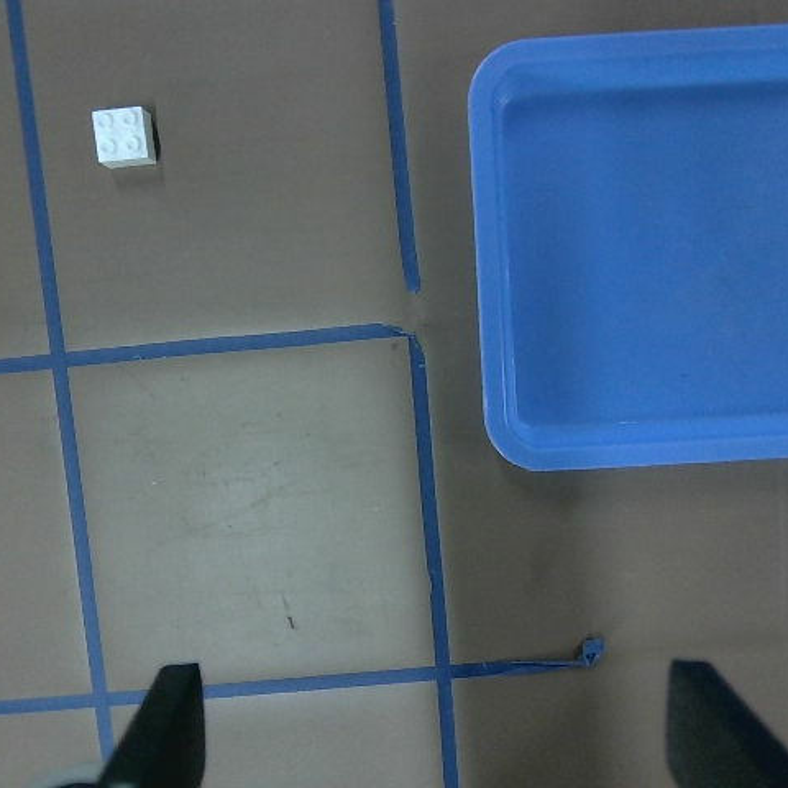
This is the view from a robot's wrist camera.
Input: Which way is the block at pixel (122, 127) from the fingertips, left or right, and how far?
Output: 17.5 cm left
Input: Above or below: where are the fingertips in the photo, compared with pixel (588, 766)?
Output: above
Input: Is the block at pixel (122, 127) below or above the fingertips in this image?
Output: above
